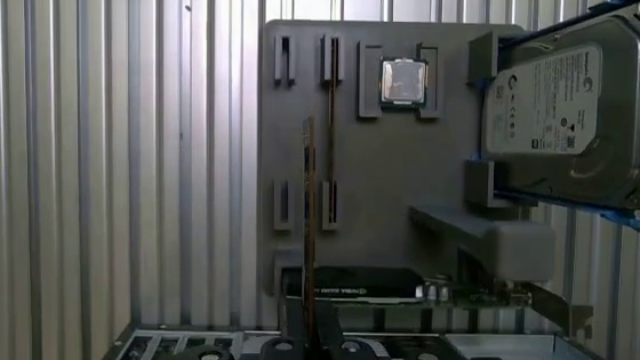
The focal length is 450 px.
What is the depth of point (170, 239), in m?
0.358
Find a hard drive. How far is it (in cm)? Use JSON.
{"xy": [560, 108], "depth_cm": 26.2}
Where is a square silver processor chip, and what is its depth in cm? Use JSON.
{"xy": [402, 76], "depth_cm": 33.6}
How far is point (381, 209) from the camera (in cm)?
35.5
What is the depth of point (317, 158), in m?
0.348
